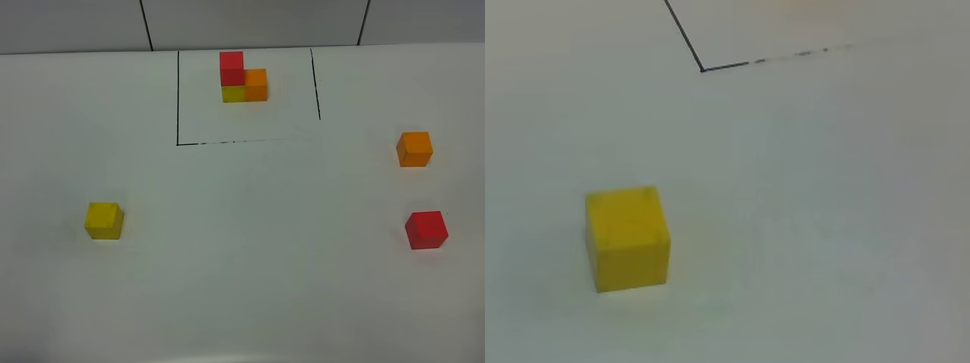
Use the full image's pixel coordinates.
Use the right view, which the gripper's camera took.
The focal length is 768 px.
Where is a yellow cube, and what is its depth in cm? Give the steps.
Location: (627, 239)
Edges: (622, 188), (634, 287)
Apparent size = √((634 − 622)² + (287 − 188)²) = 100 px
True size ≈ 5.5 cm
Distance from the camera = focal length × true size / apparent size = 768 × 5.5 / 100 = 42.2 cm
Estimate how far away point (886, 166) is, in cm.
48.1
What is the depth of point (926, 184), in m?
0.472
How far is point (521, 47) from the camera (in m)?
0.553
